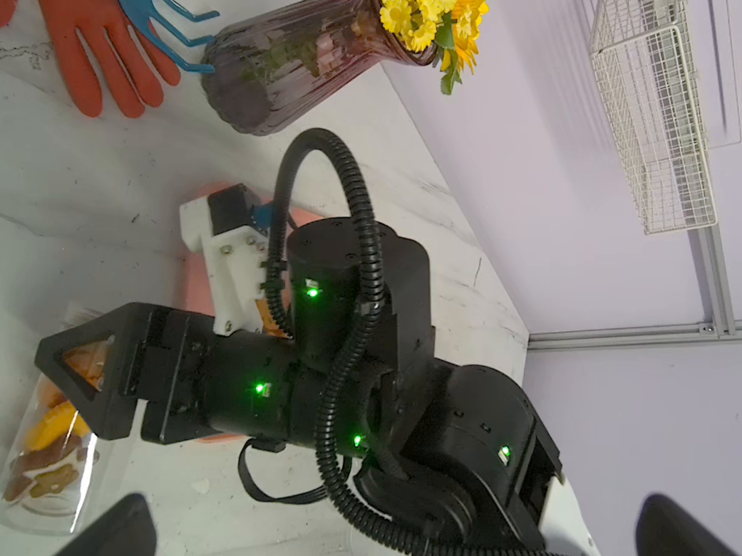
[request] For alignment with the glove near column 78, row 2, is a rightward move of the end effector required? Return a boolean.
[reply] false
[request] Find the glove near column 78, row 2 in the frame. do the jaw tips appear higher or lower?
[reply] lower
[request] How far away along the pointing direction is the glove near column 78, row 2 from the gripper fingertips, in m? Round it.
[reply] 0.34
